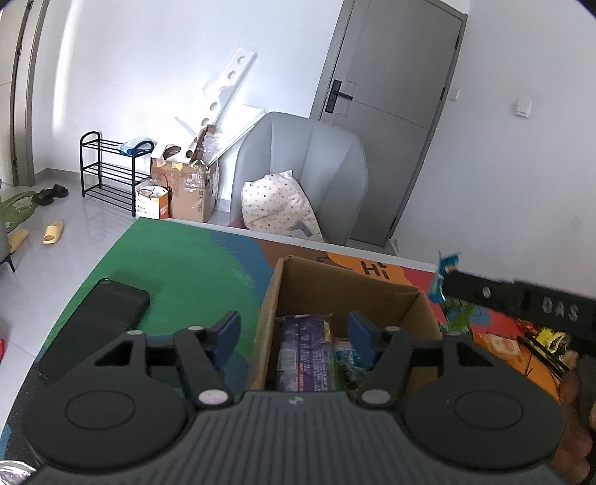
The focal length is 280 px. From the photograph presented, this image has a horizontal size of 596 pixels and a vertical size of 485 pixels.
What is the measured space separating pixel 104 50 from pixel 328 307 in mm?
2364

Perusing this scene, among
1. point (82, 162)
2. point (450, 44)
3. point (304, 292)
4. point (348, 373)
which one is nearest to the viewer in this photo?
point (348, 373)

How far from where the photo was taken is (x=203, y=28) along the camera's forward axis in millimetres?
1310

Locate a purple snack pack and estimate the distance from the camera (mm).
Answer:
(304, 351), 223 mm

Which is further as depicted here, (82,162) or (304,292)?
(82,162)

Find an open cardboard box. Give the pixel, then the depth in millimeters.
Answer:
[346, 284], 271 millimeters

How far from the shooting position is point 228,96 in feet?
5.00

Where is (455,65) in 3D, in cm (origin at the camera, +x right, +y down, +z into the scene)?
(112.6, -130.1, 139.1)

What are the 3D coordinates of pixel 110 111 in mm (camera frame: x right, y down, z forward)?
(-1404, -1045, 1559)

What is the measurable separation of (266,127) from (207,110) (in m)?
0.89

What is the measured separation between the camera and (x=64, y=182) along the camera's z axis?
5.762ft

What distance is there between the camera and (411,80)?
59.59 inches

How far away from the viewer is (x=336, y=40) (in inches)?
54.59

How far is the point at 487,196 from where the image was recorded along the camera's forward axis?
3.670 feet

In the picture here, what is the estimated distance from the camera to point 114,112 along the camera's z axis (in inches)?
61.60

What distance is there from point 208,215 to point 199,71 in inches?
39.28

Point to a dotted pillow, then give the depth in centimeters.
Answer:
(276,205), 90.8 centimeters

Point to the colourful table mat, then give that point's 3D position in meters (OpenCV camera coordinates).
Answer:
(179,269), at (-0.160, 0.026, 0.359)

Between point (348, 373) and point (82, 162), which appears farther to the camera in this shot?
point (82, 162)

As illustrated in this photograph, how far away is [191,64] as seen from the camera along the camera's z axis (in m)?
1.44

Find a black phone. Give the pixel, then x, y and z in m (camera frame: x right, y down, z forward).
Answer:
(93, 328), at (-0.212, 0.083, 0.226)

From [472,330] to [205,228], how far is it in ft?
1.65

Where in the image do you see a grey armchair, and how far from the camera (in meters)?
[309, 168], 1.001 meters
